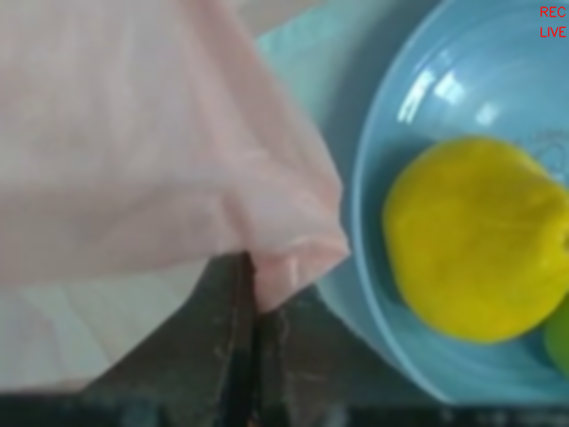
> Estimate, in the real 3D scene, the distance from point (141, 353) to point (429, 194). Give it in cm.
21.8 centimeters
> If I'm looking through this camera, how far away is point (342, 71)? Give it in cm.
32.8 centimeters
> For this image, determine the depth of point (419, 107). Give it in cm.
33.4 centimeters
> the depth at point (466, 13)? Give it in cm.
32.4 centimeters
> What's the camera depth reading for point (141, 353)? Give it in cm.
9.3 centimeters
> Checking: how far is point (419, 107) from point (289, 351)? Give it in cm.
25.3 centimeters
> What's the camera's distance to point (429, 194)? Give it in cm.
30.0 centimeters
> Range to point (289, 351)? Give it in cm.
9.4 centimeters
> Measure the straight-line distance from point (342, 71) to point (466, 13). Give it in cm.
5.3 centimeters
